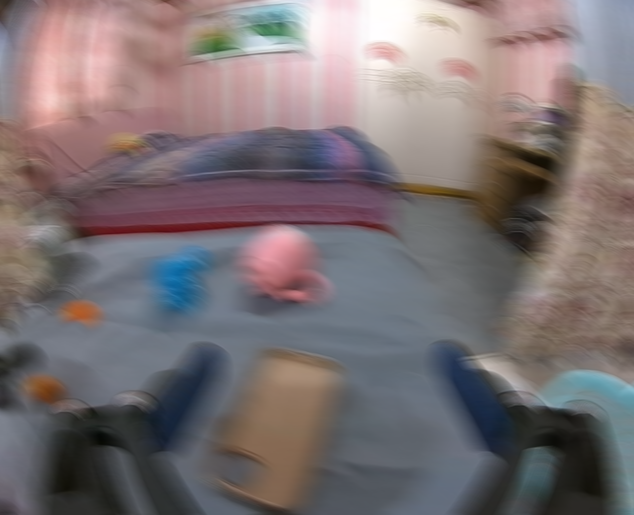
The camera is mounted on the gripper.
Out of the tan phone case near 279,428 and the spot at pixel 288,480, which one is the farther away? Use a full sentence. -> In terms of distance to the camera, between the tan phone case near 279,428 and the spot at pixel 288,480 the larger belongs to the tan phone case near 279,428.
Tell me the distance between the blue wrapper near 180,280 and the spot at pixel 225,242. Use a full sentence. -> Between the blue wrapper near 180,280 and the spot at pixel 225,242, the distance is 0.158 meters.
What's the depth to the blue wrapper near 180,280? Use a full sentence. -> The distance from the camera to the blue wrapper near 180,280 is 0.308 meters.
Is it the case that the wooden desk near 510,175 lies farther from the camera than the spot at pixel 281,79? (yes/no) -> No
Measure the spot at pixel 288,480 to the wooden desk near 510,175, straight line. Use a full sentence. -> The direct distance between the spot at pixel 288,480 and the wooden desk near 510,175 works out to 2.113 meters.
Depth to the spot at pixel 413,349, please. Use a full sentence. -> The image puts the spot at pixel 413,349 at a depth of 0.253 meters.
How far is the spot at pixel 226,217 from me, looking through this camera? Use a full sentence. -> Measured from the camera, the spot at pixel 226,217 is 1.242 meters away.
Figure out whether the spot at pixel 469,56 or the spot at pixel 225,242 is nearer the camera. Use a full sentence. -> Measured from the camera, the closer of the spot at pixel 225,242 and the spot at pixel 469,56 is the spot at pixel 225,242.
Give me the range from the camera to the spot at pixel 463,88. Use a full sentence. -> The spot at pixel 463,88 has a depth from the camera of 1.957 meters.
